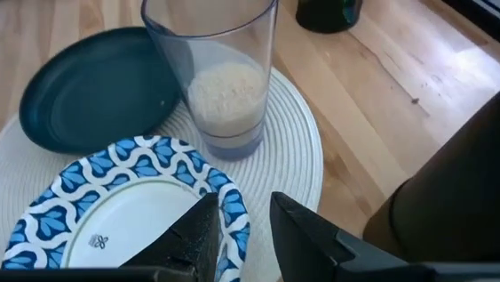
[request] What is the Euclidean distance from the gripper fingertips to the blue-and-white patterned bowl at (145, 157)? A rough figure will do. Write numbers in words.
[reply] Seven inches
